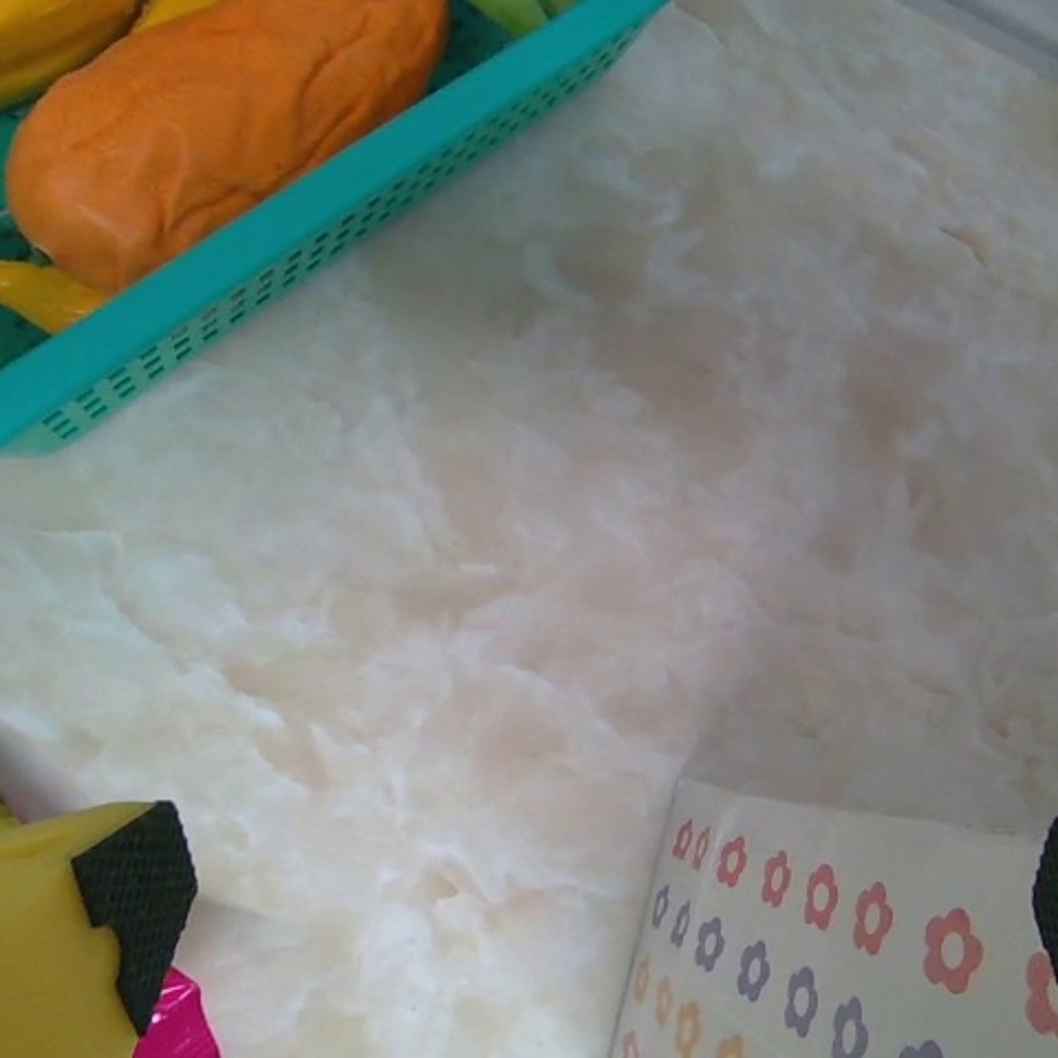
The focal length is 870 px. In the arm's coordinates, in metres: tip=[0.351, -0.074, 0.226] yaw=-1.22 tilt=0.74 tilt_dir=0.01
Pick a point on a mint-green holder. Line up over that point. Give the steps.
Mint-green holder: at (1, 386)
Going straight down, the gripper lands at: (423, 778)
Error right in the image ≈ -0.106 m
Error up in the image ≈ 0.086 m
Image right, in the arm's axes = (cos(yaw), sin(yaw)) = (cos(-1.22), sin(-1.22)) = (0.344, -0.939)
Image up, in the arm's axes = (-sin(yaw), cos(yaw)) = (0.939, 0.344)
Move = error right × image right + error up × image up = -0.106 × (0.344, -0.939) + 0.086 × (0.939, 0.344) = (0.044, 0.129) m
Target = tip + move = (0.351, -0.074) + (0.044, 0.129) = (0.395, 0.055) m
Distance to move = √(0.044² + 0.129²) = 0.136 m
Lined up before the move (within 0.02 m)? 0.136 ≥ 0.02, so no
